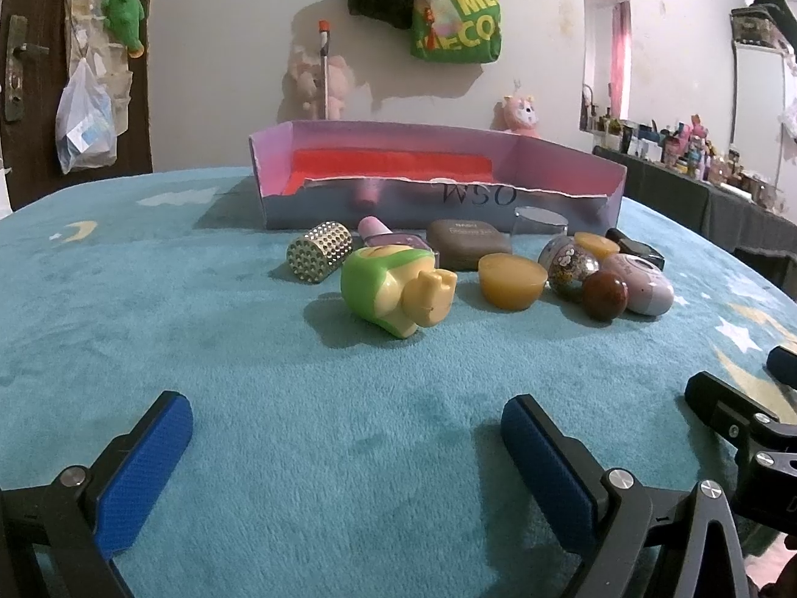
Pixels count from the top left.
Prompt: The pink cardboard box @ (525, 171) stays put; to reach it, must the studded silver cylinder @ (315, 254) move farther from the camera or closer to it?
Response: farther

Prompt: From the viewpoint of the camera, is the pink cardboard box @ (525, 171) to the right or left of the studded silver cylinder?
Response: right

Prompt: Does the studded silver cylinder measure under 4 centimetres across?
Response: yes

